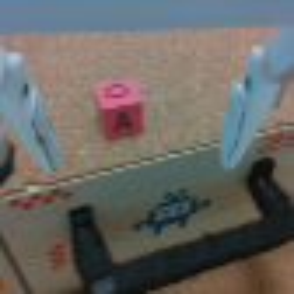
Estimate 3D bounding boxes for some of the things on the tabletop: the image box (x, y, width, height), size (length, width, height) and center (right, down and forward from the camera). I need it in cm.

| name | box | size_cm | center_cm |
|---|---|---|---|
| pink letter cube | [94, 77, 50, 63] | [3.7, 3.6, 3.6] | [-2.5, -3.3, 32.3] |

